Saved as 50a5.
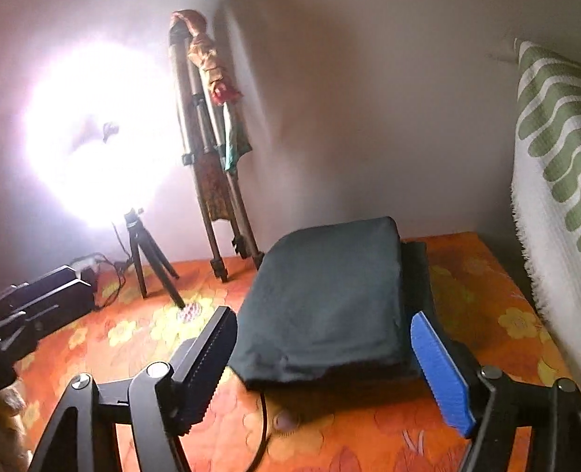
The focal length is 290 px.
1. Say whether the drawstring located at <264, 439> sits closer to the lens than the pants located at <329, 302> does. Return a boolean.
true
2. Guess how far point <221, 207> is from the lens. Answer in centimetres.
57.1cm
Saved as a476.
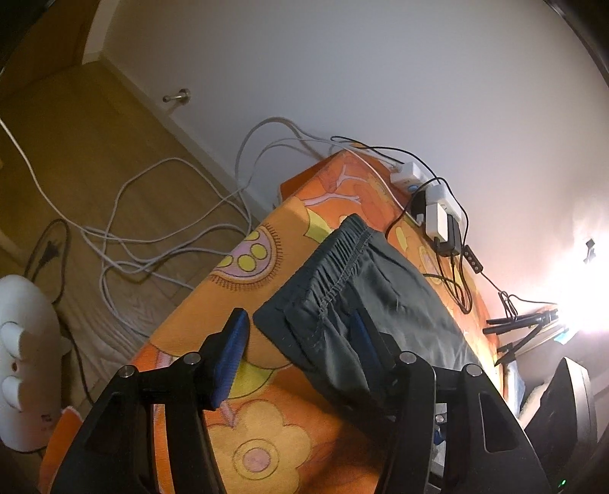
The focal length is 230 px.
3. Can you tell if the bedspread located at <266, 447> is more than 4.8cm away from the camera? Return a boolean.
true
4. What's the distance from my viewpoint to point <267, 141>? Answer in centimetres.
47.5cm
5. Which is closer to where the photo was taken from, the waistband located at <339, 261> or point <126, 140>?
the waistband located at <339, 261>
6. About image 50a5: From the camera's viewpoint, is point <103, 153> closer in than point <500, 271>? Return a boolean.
false
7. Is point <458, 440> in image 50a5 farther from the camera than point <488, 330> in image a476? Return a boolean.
false
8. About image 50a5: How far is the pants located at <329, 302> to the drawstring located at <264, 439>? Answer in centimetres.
19.1cm
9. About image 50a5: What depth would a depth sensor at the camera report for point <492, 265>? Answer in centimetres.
43.8cm
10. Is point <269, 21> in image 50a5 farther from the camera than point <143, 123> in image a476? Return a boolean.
false
